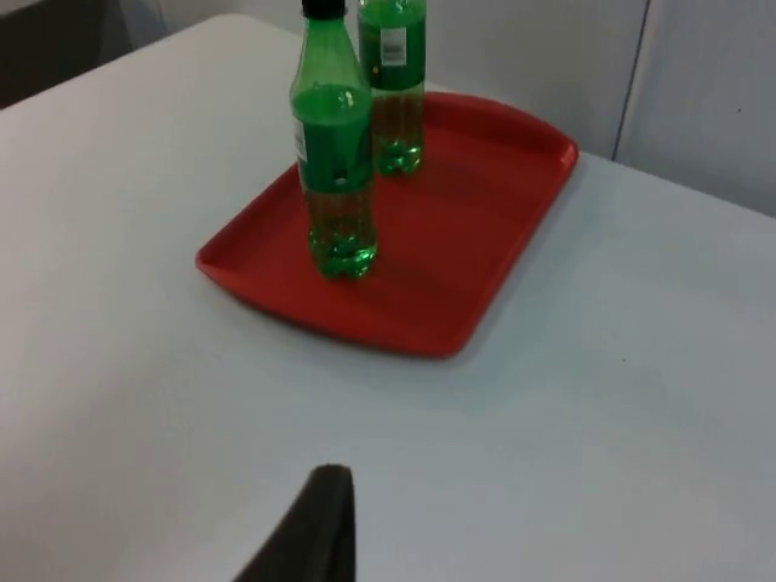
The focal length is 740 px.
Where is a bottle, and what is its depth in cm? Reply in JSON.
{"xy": [330, 90], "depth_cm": 54.1}
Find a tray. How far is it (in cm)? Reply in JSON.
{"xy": [456, 221], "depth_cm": 72.0}
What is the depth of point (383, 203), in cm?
74.6
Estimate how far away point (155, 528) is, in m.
0.49
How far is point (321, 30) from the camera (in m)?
0.52
